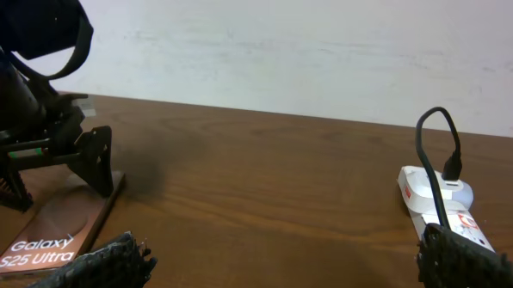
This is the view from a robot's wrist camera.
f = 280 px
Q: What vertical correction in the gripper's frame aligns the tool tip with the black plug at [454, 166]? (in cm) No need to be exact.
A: down: 8 centimeters
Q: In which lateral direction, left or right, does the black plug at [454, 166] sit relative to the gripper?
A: right
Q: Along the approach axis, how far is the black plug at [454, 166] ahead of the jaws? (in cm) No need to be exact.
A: about 22 centimeters
